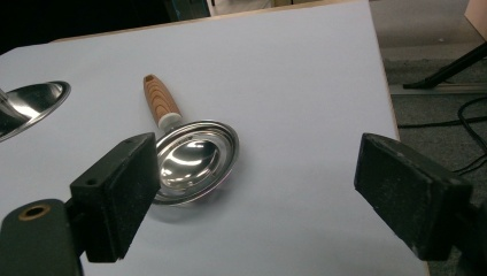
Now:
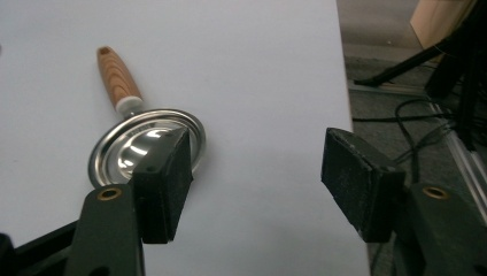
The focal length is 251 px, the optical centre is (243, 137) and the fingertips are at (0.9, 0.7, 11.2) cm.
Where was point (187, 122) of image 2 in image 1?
[222, 131]
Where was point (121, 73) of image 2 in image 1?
[162, 94]
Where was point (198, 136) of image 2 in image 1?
[232, 143]
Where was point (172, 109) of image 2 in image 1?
[208, 121]
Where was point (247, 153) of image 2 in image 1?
[281, 158]
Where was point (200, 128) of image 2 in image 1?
[234, 136]
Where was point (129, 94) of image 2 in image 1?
[169, 112]
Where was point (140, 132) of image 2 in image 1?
[180, 145]
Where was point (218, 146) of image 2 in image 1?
[252, 151]
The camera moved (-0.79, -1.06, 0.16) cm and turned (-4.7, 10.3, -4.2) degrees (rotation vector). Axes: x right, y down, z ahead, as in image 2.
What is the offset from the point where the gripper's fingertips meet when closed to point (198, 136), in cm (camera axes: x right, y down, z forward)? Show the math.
In image 1: (232, 143)
Lens distortion: small
Corrected for the turn = (232, 143) rotated by (4.7, -10.3, 4.2) degrees = (186, 120)
Shift in y = 120 - 136 = -16 px
Pixels from centre = 120 - 137 = -17 px
Depth = (focal length · move down - pixels from centre · move ahead) / shift = (251 · (-1.06) - (-17) · 0.16) / (-16) = (-266.06 - (-2.72)) / (-16) = -263.34 / (-16) = 16.5 cm
Right of the camera = (x - centre x) · depth / focal length = (198 - 243) · 16.5 / 251 = -3.0 cm
Down from the camera = (y - centre y) · depth / focal length = (136 - 137) · 16.5 / 251 = -0.1 cm
Offset = (right, down, depth) - fingertips = (-3.0, -0.1, 16.5) - (0.9, 0.7, 11.2) = (-3.9, -0.8, 5.3) cm
Between the fingers? no
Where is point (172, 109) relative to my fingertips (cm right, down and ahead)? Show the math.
In image 1: (208, 121)
Lens distortion: small
Corrected for the turn = (208, 121) rotated by (4.7, -10.3, 4.2) degrees = (162, 95)
Shift in y = 95 - 109 = -14 px
Pixels from centre = 95 - 137 = -42 px
Depth = (focal length · move down - pixels from centre · move ahead) / shift = (251 · (-1.06) - (-42) · 0.16) / (-14) = (-266.06 - (-6.72)) / (-14) = -259.34 / (-14) = 18.5 cm
Right of the camera = (x - centre x) · depth / focal length = (172 - 243) · 18.5 / 251 = -5.2 cm
Down from the camera = (y - centre y) · depth / focal length = (109 - 137) · 18.5 / 251 = -2.1 cm
Offset = (right, down, depth) - fingertips = (-5.2, -2.1, 18.5) - (0.9, 0.7, 11.2) = (-6.1, -2.8, 7.3) cm
Between the fingers? no
